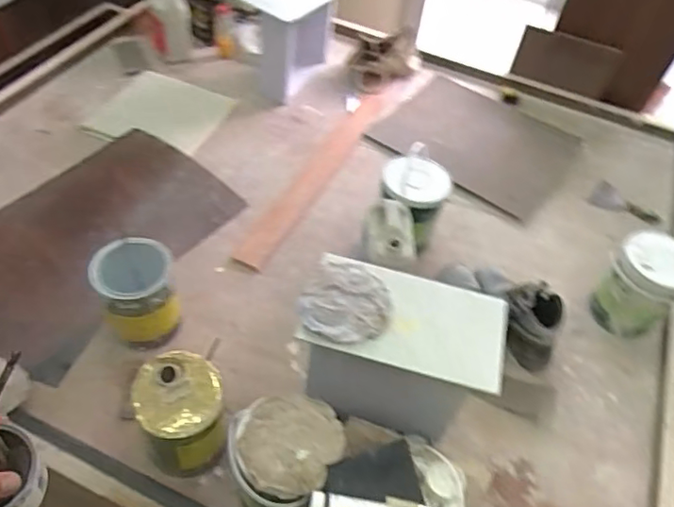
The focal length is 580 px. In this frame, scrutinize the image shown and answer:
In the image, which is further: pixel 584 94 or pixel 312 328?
pixel 584 94

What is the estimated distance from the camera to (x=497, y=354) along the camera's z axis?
1003 mm

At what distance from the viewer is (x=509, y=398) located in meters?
1.346

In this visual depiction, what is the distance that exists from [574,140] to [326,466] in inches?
59.30

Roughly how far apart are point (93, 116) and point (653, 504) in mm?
1816

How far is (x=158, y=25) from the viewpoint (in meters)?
2.154

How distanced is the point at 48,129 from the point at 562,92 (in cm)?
176.0

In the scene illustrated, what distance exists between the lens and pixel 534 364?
4.503ft

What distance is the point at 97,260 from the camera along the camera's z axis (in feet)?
4.072

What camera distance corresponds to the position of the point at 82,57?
2.020 meters

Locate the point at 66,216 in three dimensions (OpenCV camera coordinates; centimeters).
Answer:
(-73.0, -9.9, 156.2)

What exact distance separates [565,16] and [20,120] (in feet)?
6.079

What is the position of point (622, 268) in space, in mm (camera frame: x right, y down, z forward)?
(692, 37, 1424)

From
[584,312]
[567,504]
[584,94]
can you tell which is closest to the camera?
[567,504]

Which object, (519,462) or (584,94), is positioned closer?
(519,462)

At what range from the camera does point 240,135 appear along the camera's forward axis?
6.111 ft

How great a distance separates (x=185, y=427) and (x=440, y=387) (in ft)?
1.770

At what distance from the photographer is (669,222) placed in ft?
5.929

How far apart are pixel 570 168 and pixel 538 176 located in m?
0.106

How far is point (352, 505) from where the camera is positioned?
892mm

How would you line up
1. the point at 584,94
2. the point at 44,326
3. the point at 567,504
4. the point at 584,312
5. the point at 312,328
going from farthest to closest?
the point at 584,94 → the point at 584,312 → the point at 44,326 → the point at 567,504 → the point at 312,328

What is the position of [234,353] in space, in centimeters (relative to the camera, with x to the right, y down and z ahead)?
(-23.8, 23.1, 134.1)

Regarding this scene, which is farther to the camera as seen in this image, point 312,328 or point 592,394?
point 592,394
